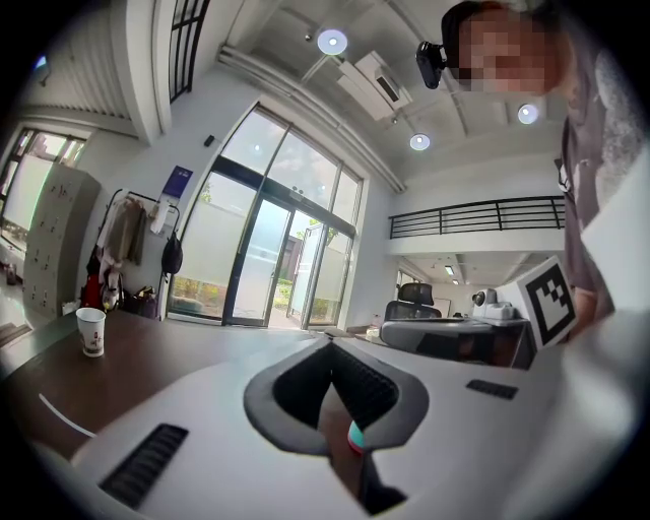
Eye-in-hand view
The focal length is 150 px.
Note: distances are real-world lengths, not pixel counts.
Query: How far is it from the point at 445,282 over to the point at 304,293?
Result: Approximately 596.5 cm.
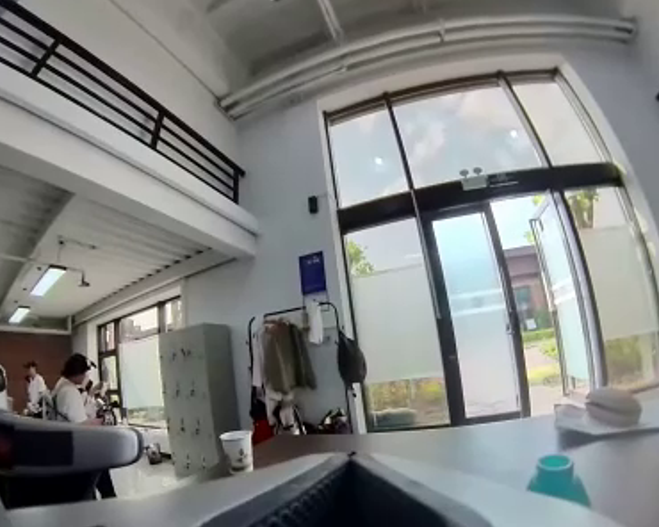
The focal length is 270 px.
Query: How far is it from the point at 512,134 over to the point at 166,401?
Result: Approximately 539.2 cm.
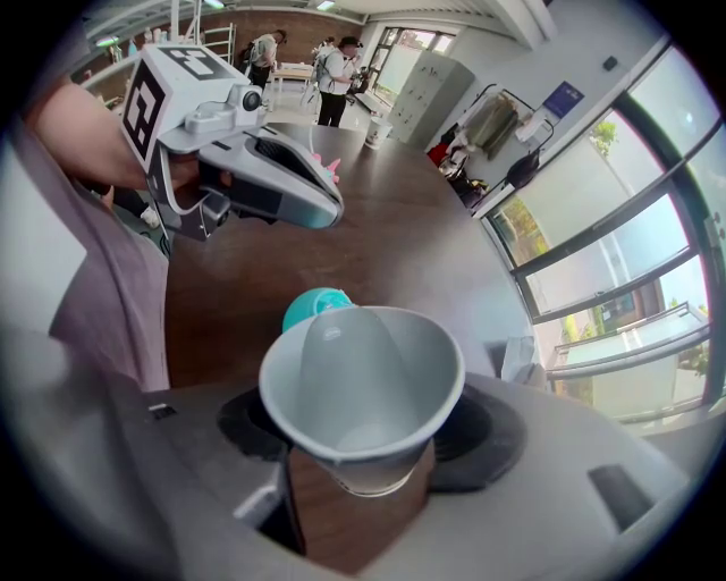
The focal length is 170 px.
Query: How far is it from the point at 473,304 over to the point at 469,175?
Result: Approximately 241.7 cm.
